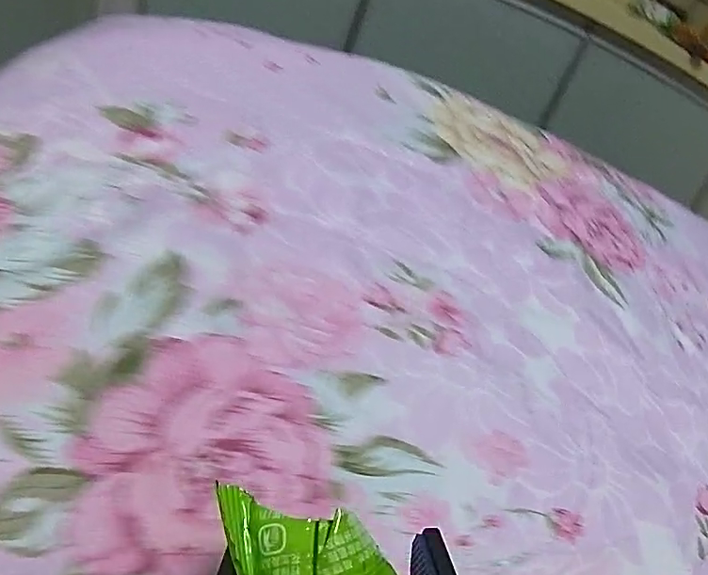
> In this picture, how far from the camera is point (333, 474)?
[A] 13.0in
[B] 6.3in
B
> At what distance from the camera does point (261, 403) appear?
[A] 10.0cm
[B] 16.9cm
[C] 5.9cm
B
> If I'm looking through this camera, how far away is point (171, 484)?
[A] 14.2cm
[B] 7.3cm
A
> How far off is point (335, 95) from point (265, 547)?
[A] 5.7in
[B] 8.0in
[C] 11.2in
C
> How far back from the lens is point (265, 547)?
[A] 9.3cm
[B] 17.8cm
A
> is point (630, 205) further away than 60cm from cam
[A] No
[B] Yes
A
